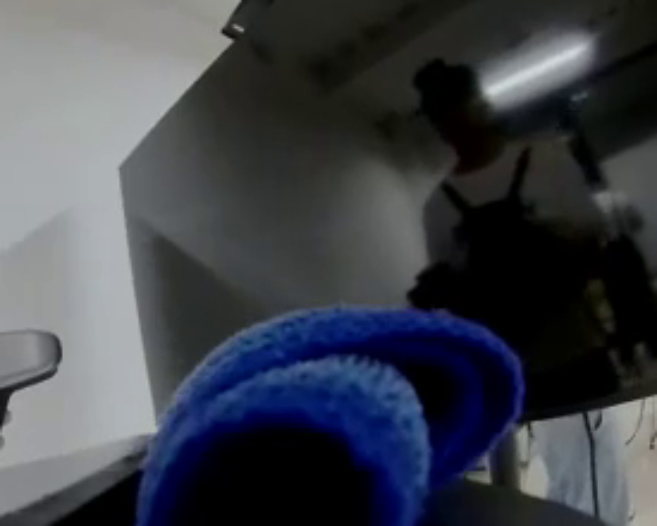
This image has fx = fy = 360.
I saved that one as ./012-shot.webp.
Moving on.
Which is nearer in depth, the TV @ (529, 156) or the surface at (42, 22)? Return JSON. {"estimate": "TV @ (529, 156)"}
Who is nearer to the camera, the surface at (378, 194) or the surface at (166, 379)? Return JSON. {"estimate": "surface at (378, 194)"}
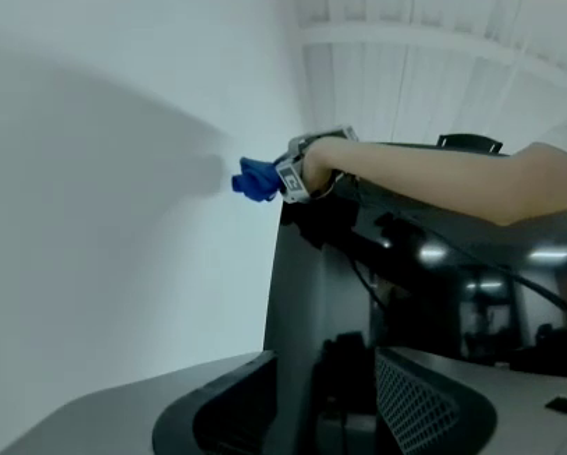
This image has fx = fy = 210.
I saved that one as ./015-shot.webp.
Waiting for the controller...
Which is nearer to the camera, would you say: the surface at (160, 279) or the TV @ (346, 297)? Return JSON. {"estimate": "surface at (160, 279)"}
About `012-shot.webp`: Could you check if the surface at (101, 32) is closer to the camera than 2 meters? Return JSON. {"estimate": true}
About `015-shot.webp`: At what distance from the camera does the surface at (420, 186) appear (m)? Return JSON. {"estimate_m": 0.226}
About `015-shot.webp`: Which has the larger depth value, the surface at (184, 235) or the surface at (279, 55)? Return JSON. {"estimate": "surface at (279, 55)"}
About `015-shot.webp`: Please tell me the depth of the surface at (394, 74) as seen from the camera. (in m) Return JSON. {"estimate_m": 1.256}
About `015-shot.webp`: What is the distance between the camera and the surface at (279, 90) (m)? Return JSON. {"estimate_m": 0.833}
